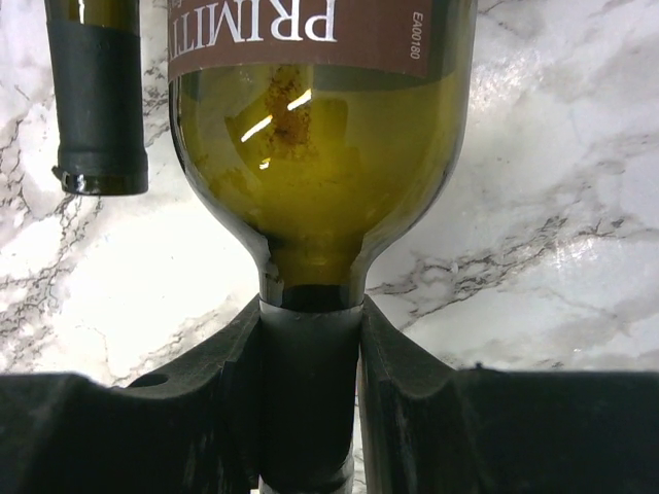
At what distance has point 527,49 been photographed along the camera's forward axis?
0.142 meters

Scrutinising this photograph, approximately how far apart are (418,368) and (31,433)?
0.061 meters

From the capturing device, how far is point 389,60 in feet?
0.241

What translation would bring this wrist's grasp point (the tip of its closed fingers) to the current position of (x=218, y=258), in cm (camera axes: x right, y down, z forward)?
(-5.1, -1.5, 5.1)

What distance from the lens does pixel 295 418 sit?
10.7cm

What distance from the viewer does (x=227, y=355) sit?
0.089 meters

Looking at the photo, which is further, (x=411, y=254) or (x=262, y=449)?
(x=411, y=254)

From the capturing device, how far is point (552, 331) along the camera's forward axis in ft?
0.534

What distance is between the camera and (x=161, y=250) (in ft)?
0.688

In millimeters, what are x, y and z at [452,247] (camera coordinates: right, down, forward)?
(49, -1, 166)

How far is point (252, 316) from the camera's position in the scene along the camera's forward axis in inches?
4.62

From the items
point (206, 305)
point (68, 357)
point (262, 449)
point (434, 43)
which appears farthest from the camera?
point (68, 357)

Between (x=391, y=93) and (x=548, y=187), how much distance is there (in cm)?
10.3

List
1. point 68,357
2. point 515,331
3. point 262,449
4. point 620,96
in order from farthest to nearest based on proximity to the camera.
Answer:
point 68,357 > point 515,331 > point 620,96 > point 262,449

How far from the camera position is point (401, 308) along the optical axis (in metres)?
0.179

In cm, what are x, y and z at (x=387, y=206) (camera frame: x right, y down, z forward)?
(1.2, -1.0, 8.8)

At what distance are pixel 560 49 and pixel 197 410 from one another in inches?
6.23

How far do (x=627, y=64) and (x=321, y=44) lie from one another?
0.406 feet

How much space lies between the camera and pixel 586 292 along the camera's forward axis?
15.6cm

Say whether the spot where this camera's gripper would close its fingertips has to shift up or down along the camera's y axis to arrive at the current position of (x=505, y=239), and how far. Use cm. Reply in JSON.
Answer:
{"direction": "up", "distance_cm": 2.4}

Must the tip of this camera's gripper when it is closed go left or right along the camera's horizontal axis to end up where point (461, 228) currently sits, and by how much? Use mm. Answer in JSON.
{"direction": "right", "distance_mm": 58}

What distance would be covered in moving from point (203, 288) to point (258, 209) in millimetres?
135

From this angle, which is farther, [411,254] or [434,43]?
[411,254]

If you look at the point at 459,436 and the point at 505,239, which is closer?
the point at 459,436

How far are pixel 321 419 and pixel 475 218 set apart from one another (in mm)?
99

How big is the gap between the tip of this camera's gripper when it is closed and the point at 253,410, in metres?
0.049

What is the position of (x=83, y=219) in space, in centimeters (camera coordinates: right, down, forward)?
(-13.7, -1.7, 22.0)
